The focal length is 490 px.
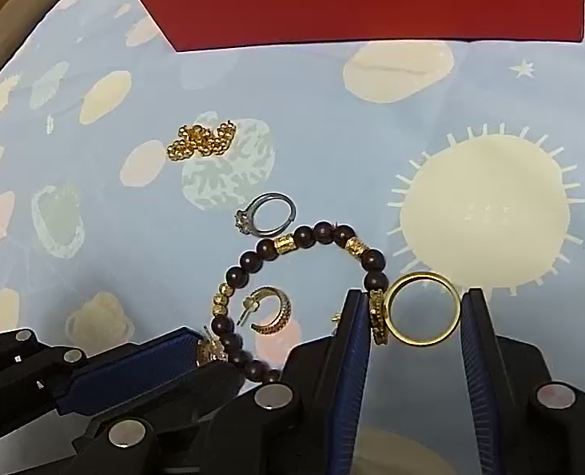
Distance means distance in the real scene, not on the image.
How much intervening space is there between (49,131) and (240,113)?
0.171 m

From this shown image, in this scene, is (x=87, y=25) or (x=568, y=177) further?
(x=87, y=25)

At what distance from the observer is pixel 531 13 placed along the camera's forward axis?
17.0 centimetres

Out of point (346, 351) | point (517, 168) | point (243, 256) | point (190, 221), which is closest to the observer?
point (346, 351)

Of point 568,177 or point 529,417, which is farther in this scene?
point 568,177

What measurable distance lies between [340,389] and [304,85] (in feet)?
0.567

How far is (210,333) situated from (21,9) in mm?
511

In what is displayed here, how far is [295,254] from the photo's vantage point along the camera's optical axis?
186 millimetres

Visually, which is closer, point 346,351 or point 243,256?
point 346,351

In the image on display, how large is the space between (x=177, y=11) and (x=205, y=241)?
13.9 cm

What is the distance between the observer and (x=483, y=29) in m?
0.190

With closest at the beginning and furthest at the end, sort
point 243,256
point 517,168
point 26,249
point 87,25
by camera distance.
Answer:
point 517,168, point 243,256, point 26,249, point 87,25

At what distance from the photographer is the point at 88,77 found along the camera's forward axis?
0.330m

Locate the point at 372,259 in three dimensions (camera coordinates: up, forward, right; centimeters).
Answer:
(-0.8, 16.8, 2.7)

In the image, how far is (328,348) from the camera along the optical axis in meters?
0.099

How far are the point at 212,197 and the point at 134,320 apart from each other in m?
0.065

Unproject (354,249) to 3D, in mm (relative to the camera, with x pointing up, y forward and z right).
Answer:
(-4, 173, 22)

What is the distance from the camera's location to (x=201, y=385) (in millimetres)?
152

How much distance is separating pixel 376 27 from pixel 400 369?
0.508 feet

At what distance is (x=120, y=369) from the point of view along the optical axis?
159 millimetres

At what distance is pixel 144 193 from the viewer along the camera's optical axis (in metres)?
0.240

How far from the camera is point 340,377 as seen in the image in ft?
0.295

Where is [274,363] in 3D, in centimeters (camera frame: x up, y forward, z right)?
(-4.4, 16.9, -0.8)
